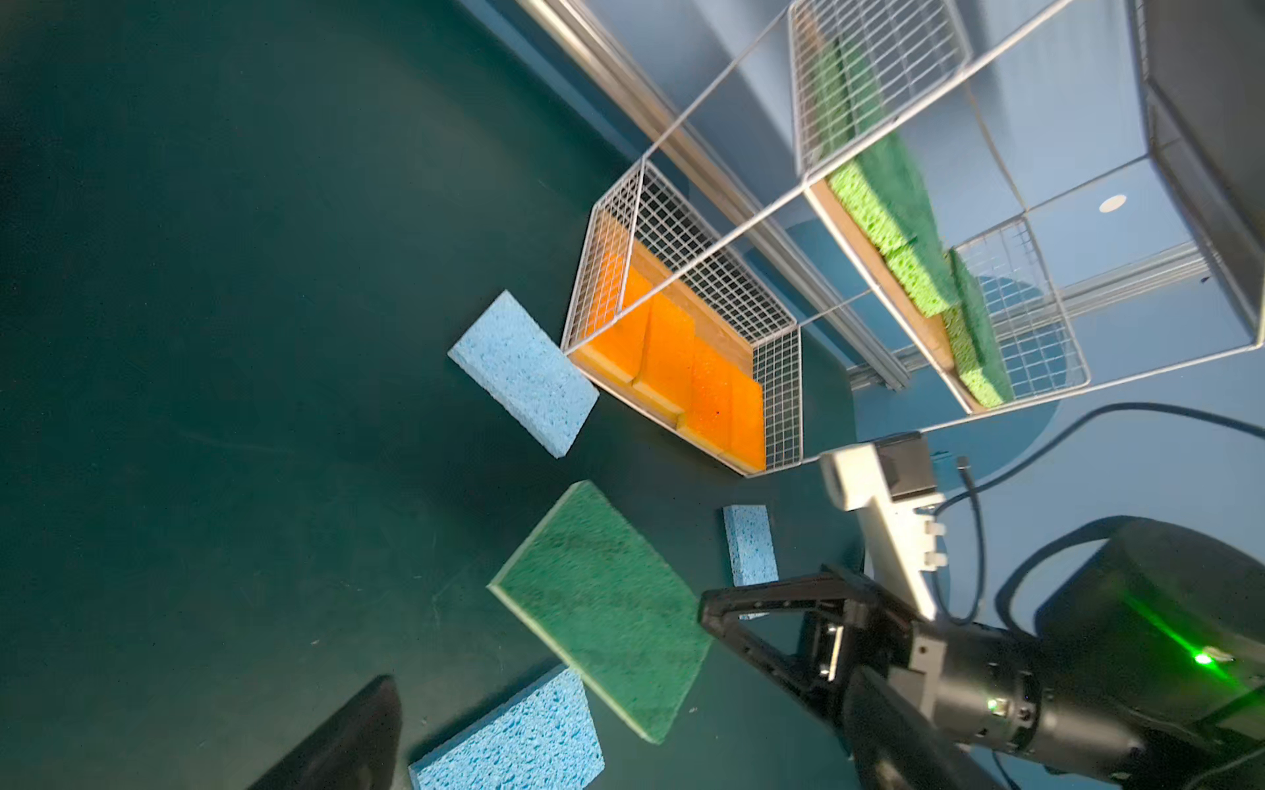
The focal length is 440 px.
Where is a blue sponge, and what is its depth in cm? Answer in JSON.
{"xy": [507, 352], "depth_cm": 34.6}
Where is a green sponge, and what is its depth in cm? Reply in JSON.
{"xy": [586, 582], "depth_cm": 24.0}
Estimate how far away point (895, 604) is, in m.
0.223
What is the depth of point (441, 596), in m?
0.290
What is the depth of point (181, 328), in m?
0.234
